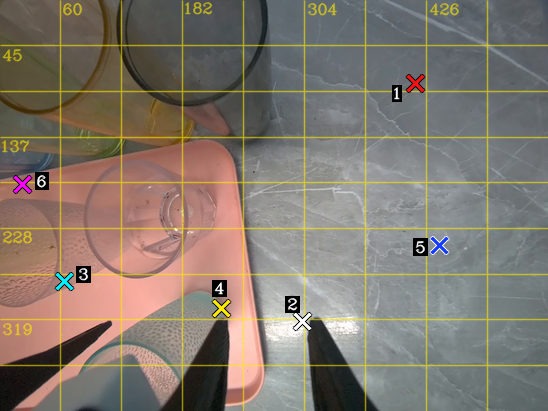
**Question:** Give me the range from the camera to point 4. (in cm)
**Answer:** 25.6 cm

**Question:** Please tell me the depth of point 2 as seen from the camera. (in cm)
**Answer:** 25.7 cm

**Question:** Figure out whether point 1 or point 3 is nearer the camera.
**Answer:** Point 3

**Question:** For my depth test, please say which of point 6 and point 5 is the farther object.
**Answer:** Point 6

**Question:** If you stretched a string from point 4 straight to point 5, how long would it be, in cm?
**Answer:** 24.2 cm

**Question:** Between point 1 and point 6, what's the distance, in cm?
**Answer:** 47.1 cm

